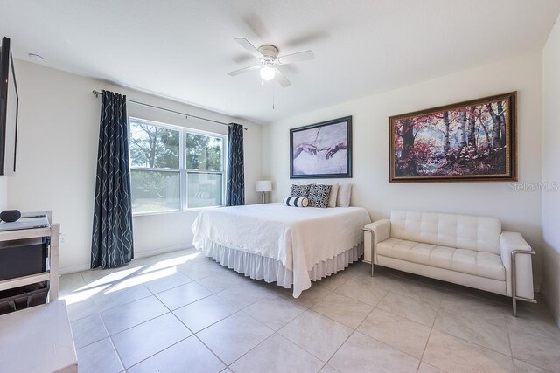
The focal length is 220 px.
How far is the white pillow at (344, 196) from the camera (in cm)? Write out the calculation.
Endpoints: (345, 183), (343, 207)
Real size ≈ 39.0 cm
Size in pixels = √((345 - 343)² + (207 - 183)²) = 24 px
Distance from the camera = focal length × real size / size in pixels = 220 × 39.0 / 24 = 357.5 cm
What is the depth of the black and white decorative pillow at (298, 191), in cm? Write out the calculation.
Endpoints: (290, 189), (309, 191)
Real size ≈ 35.3 cm
Size in pixels = √((309 - 290)² + (191 - 189)²) = 19 px
Distance from the camera = focal length × real size / size in pixels = 220 × 35.3 / 19 = 408.7 cm
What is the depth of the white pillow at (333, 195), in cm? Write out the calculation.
Endpoints: (335, 184), (331, 207)
Real size ≈ 40.1 cm
Size in pixels = √((335 - 331)² + (207 - 184)²) = 23 px
Distance from the camera = focal length × real size / size in pixels = 220 × 40.1 / 23 = 383.6 cm
